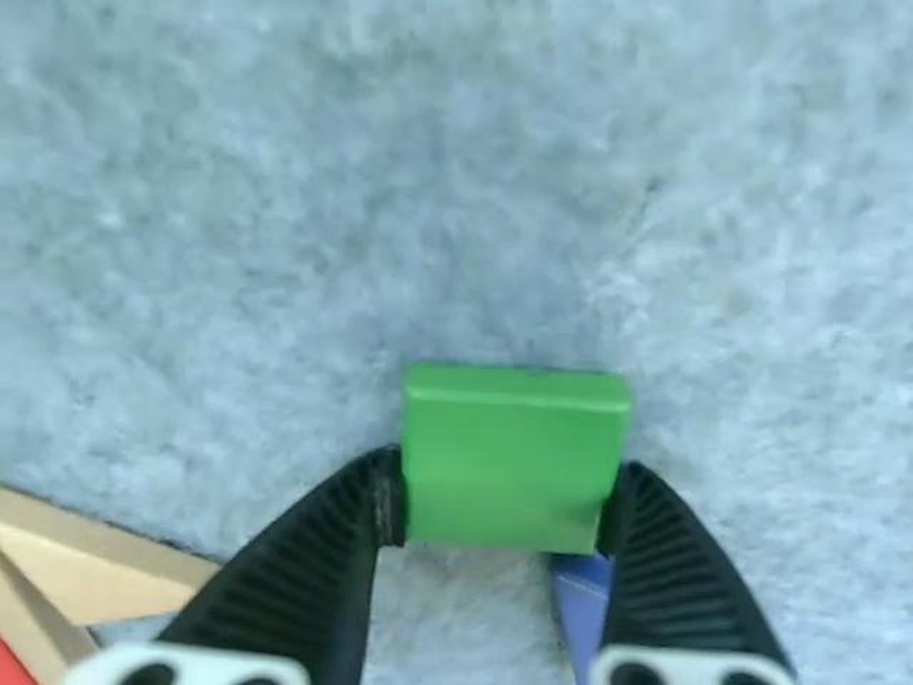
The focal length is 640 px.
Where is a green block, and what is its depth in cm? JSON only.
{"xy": [514, 454], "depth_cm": 9.8}
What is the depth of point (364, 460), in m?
0.108
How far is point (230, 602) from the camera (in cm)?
8.3
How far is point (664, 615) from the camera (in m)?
0.083
